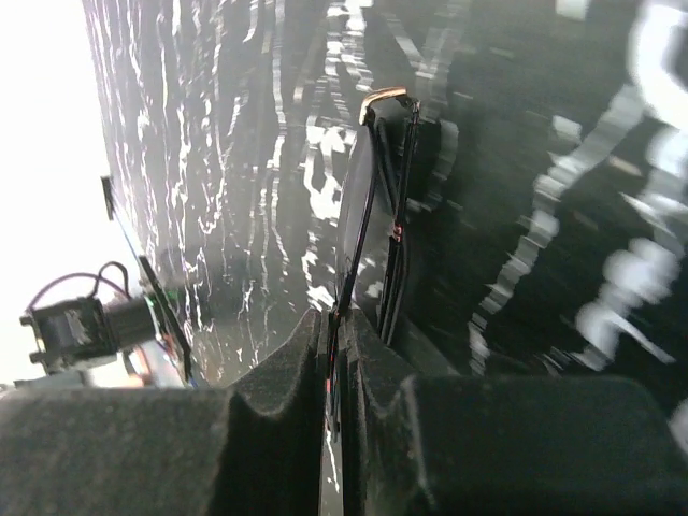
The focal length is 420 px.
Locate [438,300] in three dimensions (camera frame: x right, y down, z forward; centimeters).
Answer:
(3.1, 1.3, 14.1)

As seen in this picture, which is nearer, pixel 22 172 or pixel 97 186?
pixel 22 172

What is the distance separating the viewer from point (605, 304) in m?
0.097

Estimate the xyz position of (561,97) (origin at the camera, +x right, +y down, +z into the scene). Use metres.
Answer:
(0.049, -0.037, 0.094)

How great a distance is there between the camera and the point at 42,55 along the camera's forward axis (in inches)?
22.70

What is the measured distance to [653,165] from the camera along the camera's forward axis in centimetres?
8.3

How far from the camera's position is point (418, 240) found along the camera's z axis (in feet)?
0.465

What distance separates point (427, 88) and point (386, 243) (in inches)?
2.15

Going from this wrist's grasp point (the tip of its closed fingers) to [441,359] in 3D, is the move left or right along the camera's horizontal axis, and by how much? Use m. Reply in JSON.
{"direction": "right", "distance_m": 0.042}

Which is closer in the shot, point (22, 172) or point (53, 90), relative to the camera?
point (53, 90)

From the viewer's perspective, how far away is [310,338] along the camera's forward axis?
0.111 metres

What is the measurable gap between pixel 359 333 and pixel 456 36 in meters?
0.084

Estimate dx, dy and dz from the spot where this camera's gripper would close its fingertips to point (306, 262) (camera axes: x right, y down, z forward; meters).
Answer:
(-0.011, -0.016, 0.060)

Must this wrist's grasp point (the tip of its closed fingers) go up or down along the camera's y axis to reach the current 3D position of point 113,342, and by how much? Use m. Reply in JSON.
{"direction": "down", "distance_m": 0.084}

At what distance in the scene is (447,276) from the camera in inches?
5.33

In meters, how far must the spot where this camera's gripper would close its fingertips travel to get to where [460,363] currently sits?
0.050

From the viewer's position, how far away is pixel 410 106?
126 mm

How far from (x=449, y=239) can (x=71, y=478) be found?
115mm

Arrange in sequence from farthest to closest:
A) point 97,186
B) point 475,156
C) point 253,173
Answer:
point 97,186, point 253,173, point 475,156

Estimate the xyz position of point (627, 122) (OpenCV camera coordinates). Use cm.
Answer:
(5.7, -2.8, 8.5)

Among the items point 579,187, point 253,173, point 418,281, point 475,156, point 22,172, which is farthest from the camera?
point 22,172

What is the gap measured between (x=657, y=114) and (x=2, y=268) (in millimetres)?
930

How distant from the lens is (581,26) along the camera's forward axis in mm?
87

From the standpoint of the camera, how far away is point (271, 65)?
0.192 m

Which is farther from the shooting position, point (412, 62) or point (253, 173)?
point (253, 173)

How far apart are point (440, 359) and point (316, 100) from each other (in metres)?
0.111

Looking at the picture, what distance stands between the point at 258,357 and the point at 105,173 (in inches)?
23.51
